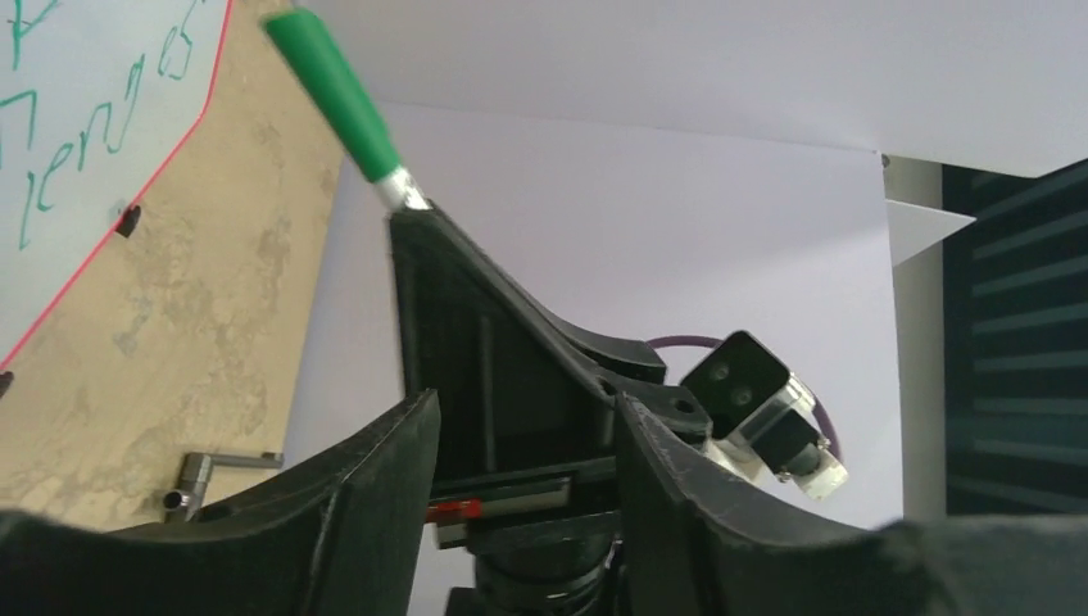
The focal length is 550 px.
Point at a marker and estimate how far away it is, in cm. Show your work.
Position in the image: (297, 31)
Endpoints: (330, 125), (369, 99)
Size in pixels = √((369 - 330)² + (125 - 99)²) = 47 px
True size ≈ 1.1 cm
Distance = focal length · true size / size in pixels = 550 · 1.1 / 47 = 12.9 cm
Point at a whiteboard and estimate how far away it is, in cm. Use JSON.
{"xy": [107, 60], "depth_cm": 28.2}
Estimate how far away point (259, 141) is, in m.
0.657
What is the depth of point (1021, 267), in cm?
241.6
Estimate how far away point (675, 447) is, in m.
0.102
